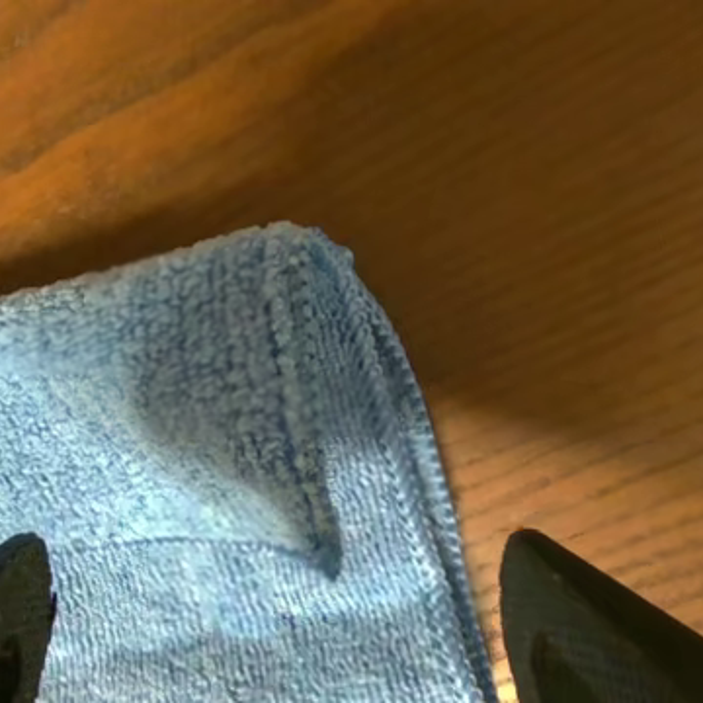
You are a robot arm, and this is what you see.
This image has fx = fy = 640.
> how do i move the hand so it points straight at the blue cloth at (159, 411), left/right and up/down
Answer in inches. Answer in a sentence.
The move is 0.8 inches to the left and 0.5 inches up.
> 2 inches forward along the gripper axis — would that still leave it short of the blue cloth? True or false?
false
